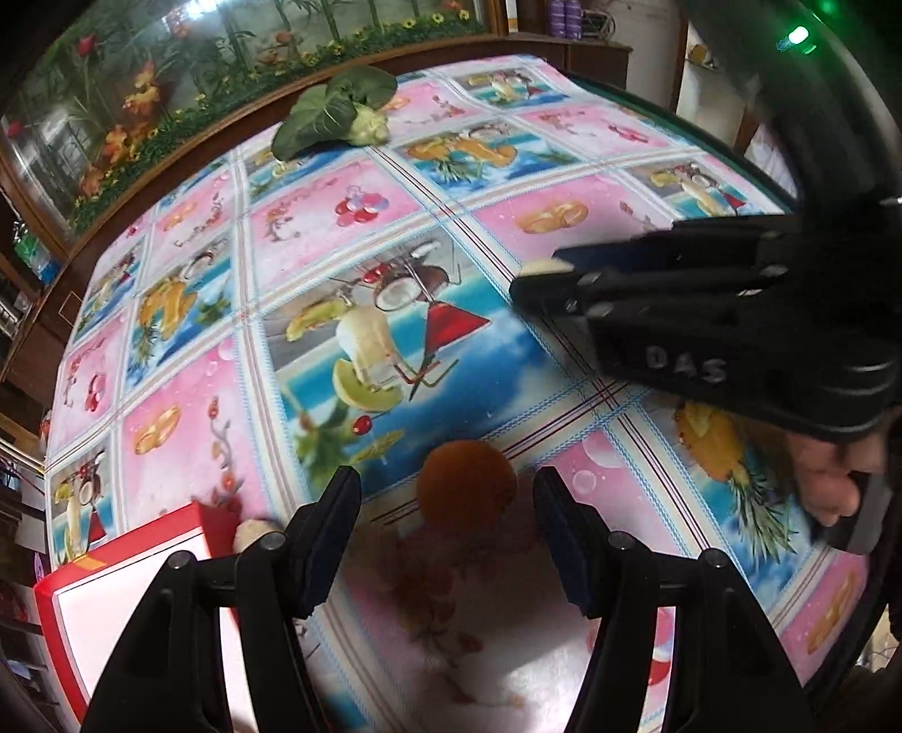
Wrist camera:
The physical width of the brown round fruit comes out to 1.3 inches.
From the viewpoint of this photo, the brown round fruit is 4.1 inches away.
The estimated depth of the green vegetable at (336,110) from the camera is 9.6 inches.
